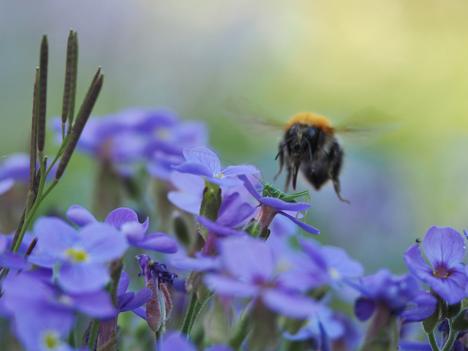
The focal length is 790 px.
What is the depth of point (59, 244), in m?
0.113
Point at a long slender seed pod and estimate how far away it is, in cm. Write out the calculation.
Position in the image: (33, 136)
Edges: (31, 189), (36, 69)
Size in pixels = √((36 - 31)² + (189 - 69)²) = 120 px
Real size ≈ 1.9 cm
Depth = focal length × real size / size in pixels = 790 × 1.9 / 120 = 12.5 cm
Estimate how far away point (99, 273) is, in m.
0.108
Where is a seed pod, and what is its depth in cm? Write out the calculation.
Position in the image: (42, 94)
Edges: (40, 151), (45, 35)
Size in pixels = √((45 - 40)² + (151 - 35)²) = 116 px
Real size ≈ 1.8 cm
Depth = focal length × real size / size in pixels = 790 × 1.8 / 116 = 12.3 cm
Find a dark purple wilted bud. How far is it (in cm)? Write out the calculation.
Position in the image: (158, 291)
Edges: (147, 255), (158, 329)
Size in pixels = √((158 - 147)² + (329 - 255)²) = 75 px
Real size ≈ 1.2 cm
Depth = focal length × real size / size in pixels = 790 × 1.2 / 75 = 12.6 cm
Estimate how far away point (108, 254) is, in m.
0.110
